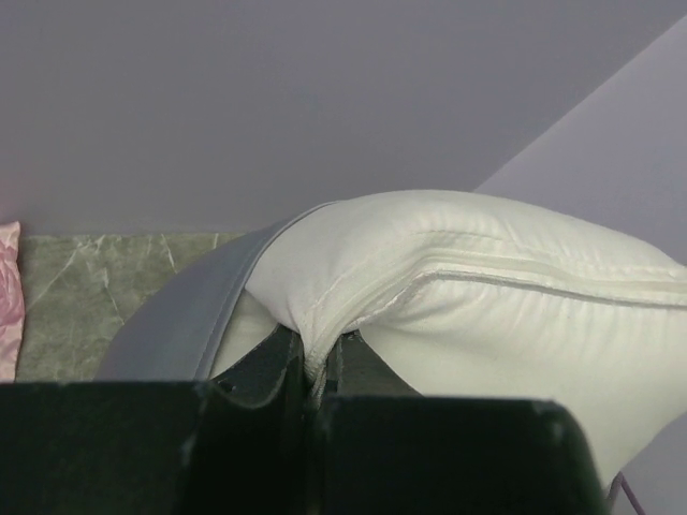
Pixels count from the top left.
<question>Estimate the distance from the camera to point [455, 324]. [m]</question>
<answer>About 0.156 metres</answer>
<question>How much extra distance from the camera does point [106, 295] have compared with point [348, 262]? [m]</question>
<answer>About 0.470 metres</answer>
<question>camera distance: point [45, 350] less than point [173, 192]? Return a boolean.</question>
<answer>True</answer>
<question>For this image, determine the depth of point [86, 119]. [m]</question>
<answer>About 0.455 metres</answer>
